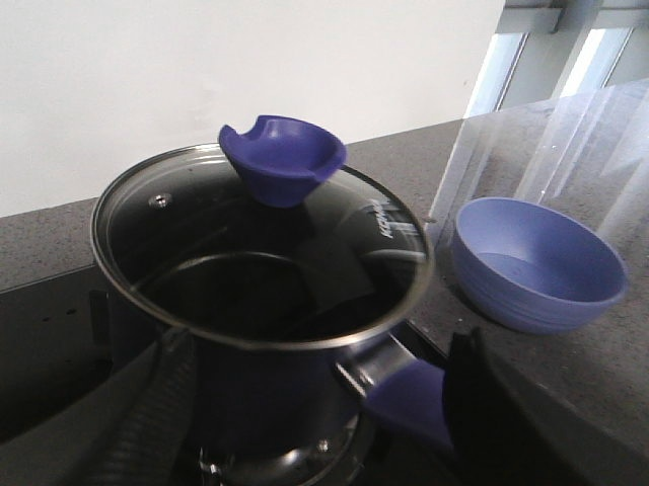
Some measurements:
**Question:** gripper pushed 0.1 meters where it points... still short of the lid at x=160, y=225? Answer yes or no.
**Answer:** Yes

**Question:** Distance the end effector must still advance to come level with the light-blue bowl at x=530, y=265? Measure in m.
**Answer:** 0.346 meters

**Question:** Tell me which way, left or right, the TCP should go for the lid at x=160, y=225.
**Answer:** Left

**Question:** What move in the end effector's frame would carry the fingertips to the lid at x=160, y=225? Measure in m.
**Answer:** Left: 0.083 meters / down: 0.021 meters / forward: 0.149 meters

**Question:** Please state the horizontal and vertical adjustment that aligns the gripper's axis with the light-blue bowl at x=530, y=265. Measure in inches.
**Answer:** Right: 8.1 inches / down: 5.5 inches

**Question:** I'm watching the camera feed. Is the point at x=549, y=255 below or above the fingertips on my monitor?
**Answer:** Above

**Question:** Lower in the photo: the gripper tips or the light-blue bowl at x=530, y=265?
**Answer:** The gripper tips

